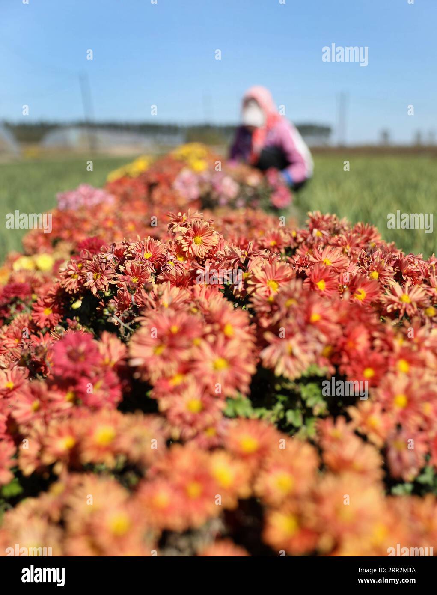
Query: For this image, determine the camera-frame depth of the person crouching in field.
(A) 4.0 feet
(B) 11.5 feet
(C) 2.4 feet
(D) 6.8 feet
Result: B
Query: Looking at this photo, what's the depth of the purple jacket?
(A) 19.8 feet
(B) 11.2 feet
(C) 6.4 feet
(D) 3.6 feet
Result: B
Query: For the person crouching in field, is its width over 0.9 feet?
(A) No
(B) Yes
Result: B
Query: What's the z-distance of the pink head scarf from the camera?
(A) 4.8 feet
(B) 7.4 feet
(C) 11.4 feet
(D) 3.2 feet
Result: C
